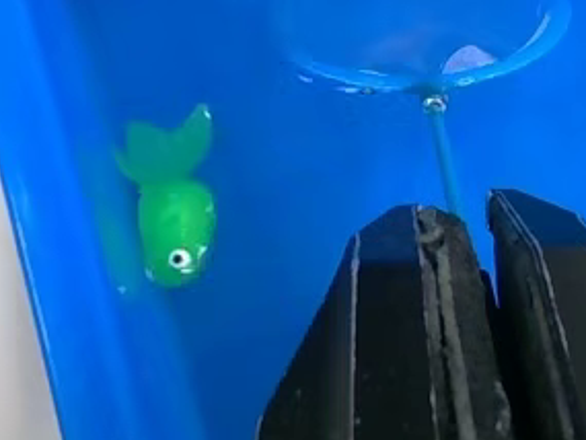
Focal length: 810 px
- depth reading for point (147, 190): 17 centimeters
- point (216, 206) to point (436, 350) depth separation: 11 centimeters
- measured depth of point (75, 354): 11 centimeters
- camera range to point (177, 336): 17 centimeters
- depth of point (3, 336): 18 centimeters
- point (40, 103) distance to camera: 13 centimeters
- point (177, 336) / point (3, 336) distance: 4 centimeters
